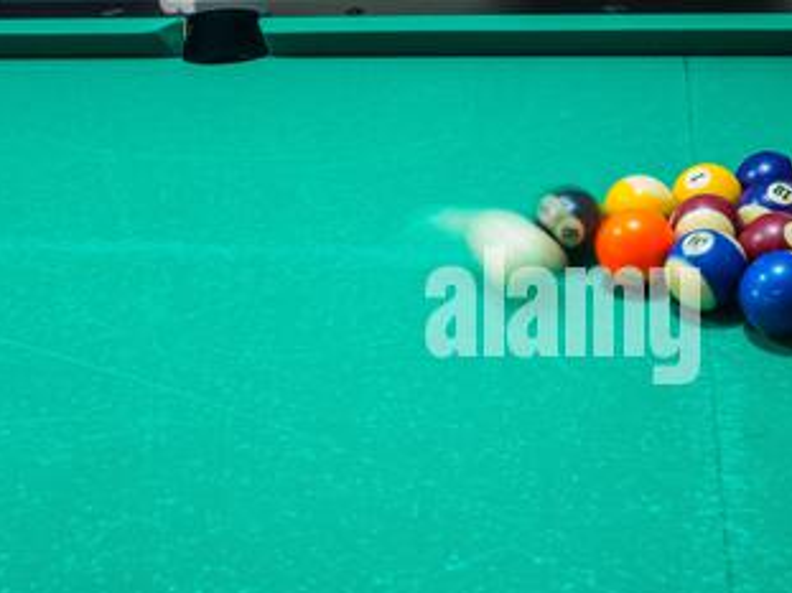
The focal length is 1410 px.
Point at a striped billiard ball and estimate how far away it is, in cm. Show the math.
Position in the image: (704, 268)
Endpoints: (683, 304), (727, 235)
Span in the image = √((727 − 683)² + (304 − 235)²) = 82 px
Physical span ≈ 5.9 cm
Distance from the camera = focal length × physical span / span in the image = 1410 × 5.9 / 82 = 101.5 cm
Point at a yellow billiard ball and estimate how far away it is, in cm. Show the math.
Position in the image: (706, 181)
Endpoints: (676, 181), (739, 184)
Span in the image = √((739 − 676)² + (184 − 181)²) = 63 px
Physical span ≈ 5.2 cm
Distance from the camera = focal length × physical span / span in the image = 1410 × 5.2 / 63 = 116.4 cm
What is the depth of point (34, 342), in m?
1.030
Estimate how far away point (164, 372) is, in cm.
98.6
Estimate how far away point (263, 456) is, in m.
0.902
